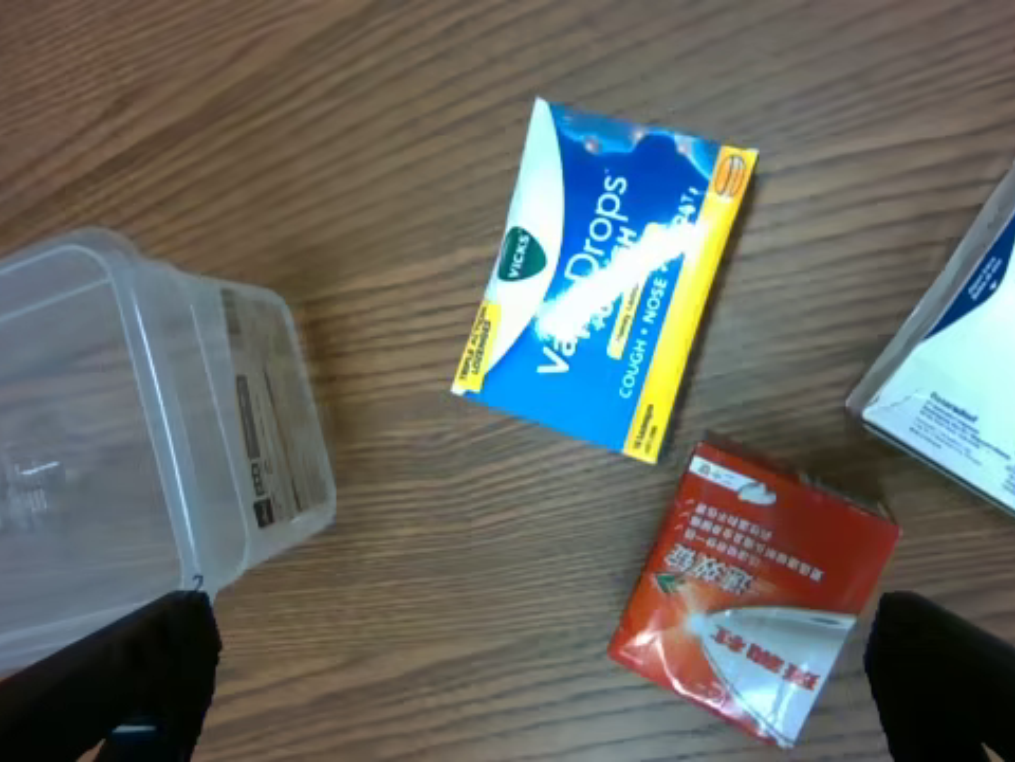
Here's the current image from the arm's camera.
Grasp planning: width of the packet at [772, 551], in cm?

6.6cm

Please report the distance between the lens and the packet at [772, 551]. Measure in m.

0.230m

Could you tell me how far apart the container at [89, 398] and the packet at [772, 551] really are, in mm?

331mm

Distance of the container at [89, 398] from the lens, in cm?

34.6cm

